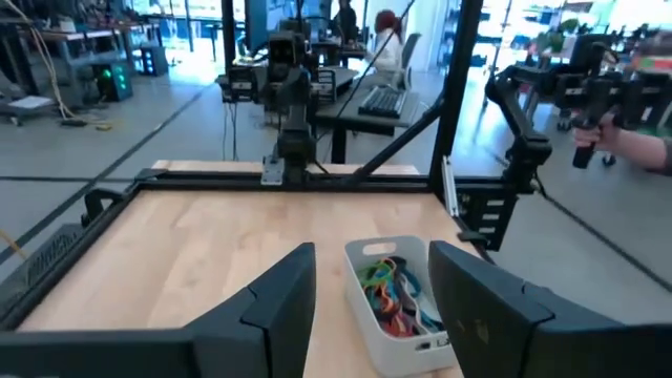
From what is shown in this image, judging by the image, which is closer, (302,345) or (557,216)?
(302,345)

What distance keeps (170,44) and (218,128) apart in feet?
7.213

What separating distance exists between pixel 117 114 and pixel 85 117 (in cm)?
30.6

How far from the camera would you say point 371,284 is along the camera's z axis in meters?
0.510

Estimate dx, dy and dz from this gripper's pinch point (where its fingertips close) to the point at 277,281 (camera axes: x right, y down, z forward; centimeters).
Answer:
(-2.4, 0.1, -3.3)

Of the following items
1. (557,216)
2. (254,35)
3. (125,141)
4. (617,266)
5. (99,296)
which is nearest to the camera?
(99,296)

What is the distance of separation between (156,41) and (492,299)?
5.587 meters

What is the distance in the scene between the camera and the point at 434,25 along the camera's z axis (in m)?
4.447

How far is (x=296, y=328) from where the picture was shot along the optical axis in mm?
78

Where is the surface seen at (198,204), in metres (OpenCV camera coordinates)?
(-0.308, 0.026, 0.747)

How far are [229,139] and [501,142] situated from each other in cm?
280.3

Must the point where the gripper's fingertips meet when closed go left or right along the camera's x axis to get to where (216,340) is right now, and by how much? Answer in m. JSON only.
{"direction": "left", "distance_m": 0.025}

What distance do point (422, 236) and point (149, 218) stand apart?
0.557m

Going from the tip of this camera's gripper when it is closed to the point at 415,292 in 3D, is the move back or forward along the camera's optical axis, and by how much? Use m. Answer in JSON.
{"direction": "forward", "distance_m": 0.425}

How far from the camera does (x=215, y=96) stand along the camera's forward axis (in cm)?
451.1

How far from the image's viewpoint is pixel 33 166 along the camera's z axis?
8.271 feet

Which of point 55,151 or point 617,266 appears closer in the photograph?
point 617,266

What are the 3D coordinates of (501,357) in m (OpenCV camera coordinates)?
(0.033, 0.033, 0.067)

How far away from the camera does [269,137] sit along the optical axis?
3.290 meters

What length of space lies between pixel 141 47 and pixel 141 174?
185.67 inches

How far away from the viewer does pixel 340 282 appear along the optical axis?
1.843 ft

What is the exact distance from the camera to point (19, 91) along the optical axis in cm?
334.8

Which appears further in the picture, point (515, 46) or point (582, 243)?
point (515, 46)

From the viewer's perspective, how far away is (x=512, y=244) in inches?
85.19

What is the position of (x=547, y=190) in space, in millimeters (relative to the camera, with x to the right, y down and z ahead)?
(1790, -16, 2894)

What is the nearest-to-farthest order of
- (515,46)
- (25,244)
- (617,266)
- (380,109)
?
(380,109)
(25,244)
(617,266)
(515,46)

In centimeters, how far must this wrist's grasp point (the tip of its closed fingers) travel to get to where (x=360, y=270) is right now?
45.7
